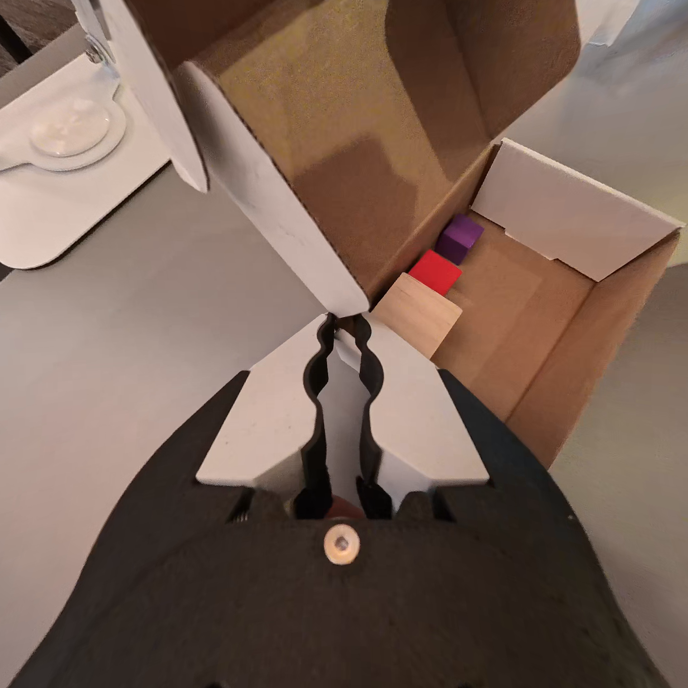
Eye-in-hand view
The z-distance from the camera to the surface at (x=500, y=495) is 6.0 centimeters.
The actual distance between the surface at (x=343, y=553) and the surface at (x=500, y=495) is close to 3.4 centimeters.
Comparing the surface at (x=199, y=606) with the surface at (x=105, y=47), the nearer to the camera is the surface at (x=199, y=606).
The surface at (x=509, y=301) has a depth from the camera of 19.4 centimeters.
Looking through the camera, the surface at (x=514, y=592) is about 4.4 centimeters away.
The surface at (x=509, y=301) lies at a distance from the surface at (x=272, y=328) of about 16.1 centimeters.
As for the surface at (x=343, y=553) and the surface at (x=272, y=328), the farther away is the surface at (x=272, y=328).
